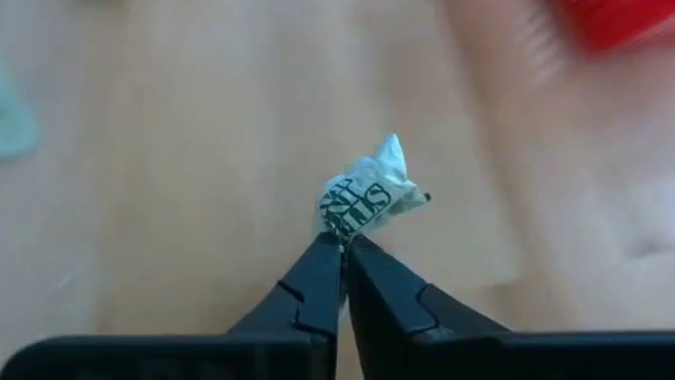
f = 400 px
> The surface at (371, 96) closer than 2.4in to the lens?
no
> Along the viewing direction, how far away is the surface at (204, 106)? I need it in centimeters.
13.7cm
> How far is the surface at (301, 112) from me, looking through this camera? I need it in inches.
5.6in
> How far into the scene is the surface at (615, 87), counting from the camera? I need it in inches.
6.6in
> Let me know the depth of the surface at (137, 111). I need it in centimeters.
13.2cm
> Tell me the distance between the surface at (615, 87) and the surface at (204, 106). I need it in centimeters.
16.2cm
